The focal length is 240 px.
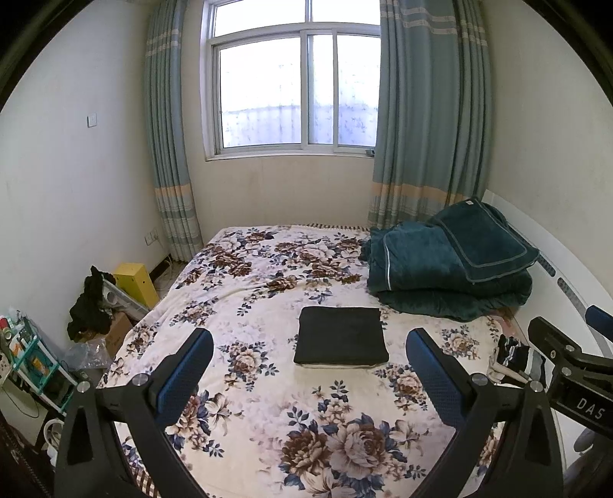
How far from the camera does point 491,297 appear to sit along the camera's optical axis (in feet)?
2.065

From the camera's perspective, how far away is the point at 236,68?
112.5cm

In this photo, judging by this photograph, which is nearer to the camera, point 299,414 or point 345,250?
point 299,414

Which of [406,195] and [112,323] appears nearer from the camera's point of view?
[112,323]

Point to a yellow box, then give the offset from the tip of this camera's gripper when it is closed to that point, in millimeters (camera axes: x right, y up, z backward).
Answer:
(136, 282), offset (-988, -102, -964)

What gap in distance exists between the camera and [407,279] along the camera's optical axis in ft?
2.400

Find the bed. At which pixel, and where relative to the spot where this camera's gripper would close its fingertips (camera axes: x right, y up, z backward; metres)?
(268,418), offset (-0.092, -0.348, -0.334)

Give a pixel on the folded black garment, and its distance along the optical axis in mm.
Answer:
(341, 335), 632 mm

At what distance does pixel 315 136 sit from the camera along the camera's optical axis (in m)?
1.347

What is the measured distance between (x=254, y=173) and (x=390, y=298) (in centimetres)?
109.3

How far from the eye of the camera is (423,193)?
124.9cm

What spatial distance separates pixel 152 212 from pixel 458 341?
1934 mm

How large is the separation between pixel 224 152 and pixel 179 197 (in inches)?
17.17

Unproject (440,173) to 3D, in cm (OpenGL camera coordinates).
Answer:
(77.2, 49.2, -114.4)

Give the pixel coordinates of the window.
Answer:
(295,88)

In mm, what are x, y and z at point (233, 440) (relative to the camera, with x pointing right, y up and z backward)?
(-172, -421, -402)

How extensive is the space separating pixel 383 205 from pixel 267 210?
735 millimetres

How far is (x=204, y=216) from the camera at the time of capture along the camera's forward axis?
158.3 centimetres

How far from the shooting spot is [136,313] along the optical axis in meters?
1.067

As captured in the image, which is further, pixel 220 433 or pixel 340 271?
pixel 340 271

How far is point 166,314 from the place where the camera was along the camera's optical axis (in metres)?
0.750
